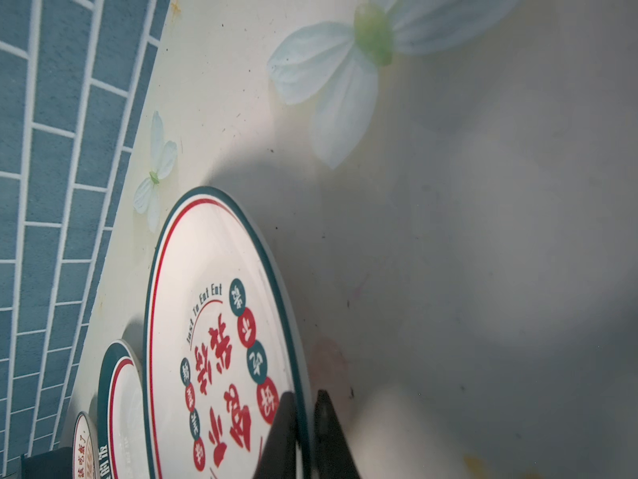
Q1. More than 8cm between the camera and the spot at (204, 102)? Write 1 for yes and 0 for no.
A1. 1

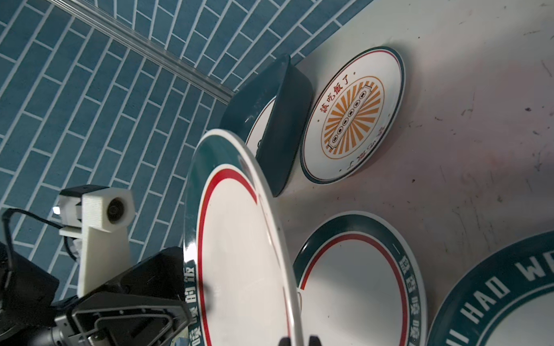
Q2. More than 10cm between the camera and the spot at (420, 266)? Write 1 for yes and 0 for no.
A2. 1

